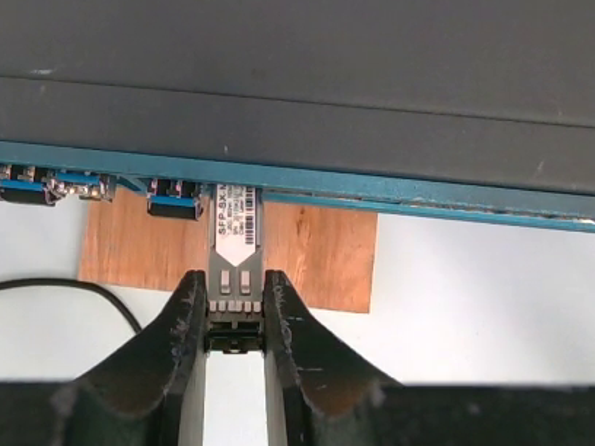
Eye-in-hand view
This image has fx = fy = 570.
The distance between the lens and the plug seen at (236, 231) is 13.7 centimeters.
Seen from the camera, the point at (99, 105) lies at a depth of 13.3 centimeters.
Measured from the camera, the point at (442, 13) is 14.0 centimeters away.
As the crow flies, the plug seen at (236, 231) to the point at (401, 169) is 4.2 centimeters.
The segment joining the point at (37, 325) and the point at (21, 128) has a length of 32.9 centimeters.
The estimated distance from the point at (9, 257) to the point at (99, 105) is 33.8 centimeters.
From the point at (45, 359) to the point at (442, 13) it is 38.8 centimeters.
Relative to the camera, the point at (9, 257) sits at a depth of 41.8 centimeters.
